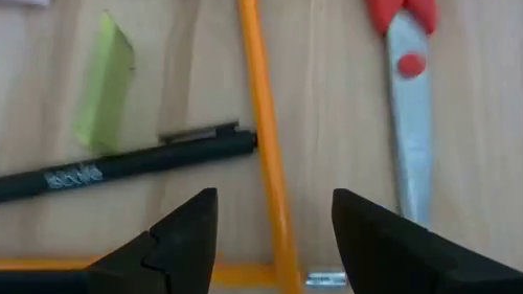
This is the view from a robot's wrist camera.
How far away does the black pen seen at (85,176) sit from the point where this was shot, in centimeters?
11.9 centimeters

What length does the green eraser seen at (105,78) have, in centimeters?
4.5 centimeters

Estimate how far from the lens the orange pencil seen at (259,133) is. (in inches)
5.0 inches

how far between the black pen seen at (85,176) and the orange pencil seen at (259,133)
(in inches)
2.5 inches

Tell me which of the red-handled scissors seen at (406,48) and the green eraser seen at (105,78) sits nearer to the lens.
the green eraser

